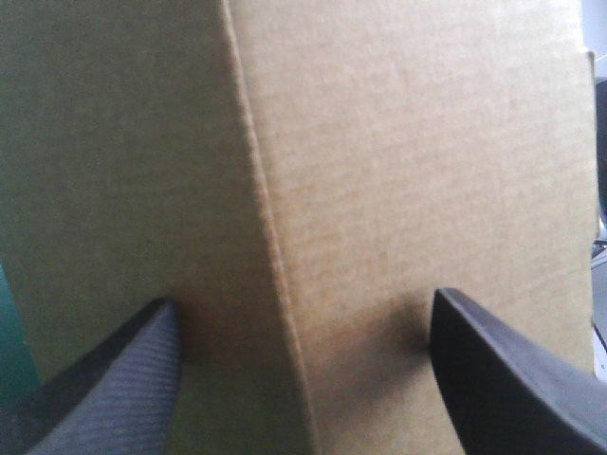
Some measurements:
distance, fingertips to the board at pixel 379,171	4 cm.
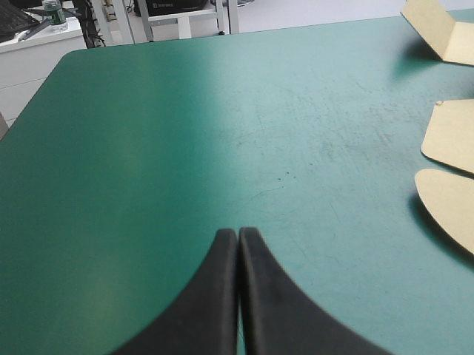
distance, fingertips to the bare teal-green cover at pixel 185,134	36 cm.
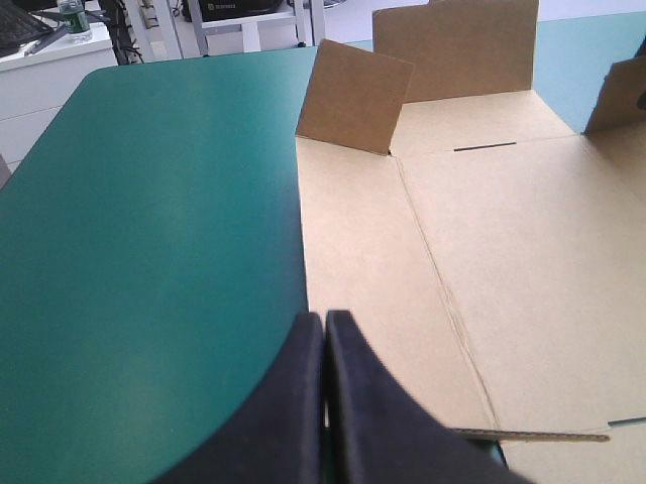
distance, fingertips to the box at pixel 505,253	29 cm.
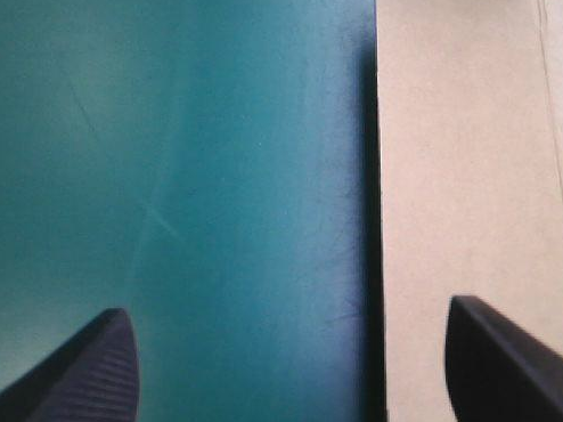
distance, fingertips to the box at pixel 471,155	20 cm.
